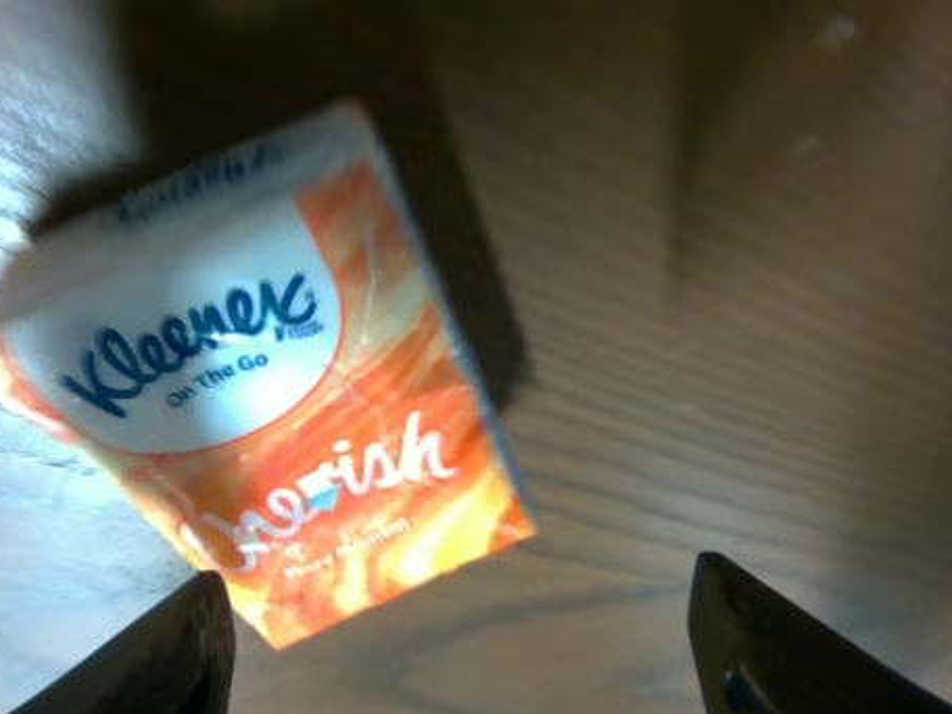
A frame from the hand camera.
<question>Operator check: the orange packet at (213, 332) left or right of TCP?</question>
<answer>left</answer>
